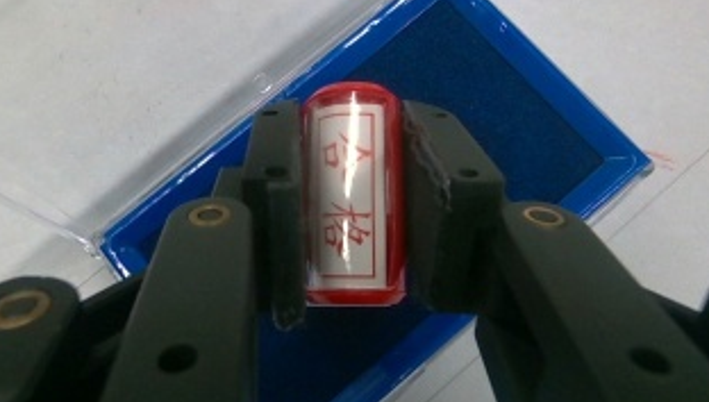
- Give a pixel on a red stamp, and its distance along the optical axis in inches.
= [351, 196], 4.0 inches
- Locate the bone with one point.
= Not in the image
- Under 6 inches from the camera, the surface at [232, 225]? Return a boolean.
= True
